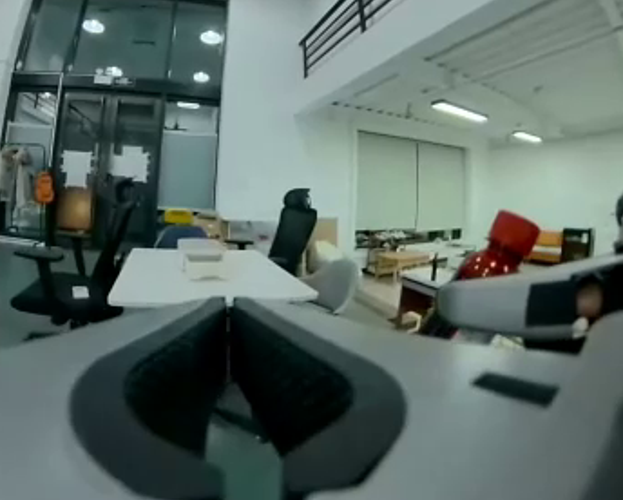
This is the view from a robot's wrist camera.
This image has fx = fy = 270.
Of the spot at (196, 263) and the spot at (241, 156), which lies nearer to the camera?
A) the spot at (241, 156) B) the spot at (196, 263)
B

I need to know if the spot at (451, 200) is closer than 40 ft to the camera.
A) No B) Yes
B

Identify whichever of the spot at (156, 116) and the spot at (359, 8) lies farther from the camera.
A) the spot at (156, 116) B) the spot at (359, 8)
A

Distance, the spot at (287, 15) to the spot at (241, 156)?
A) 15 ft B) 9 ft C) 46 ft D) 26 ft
B

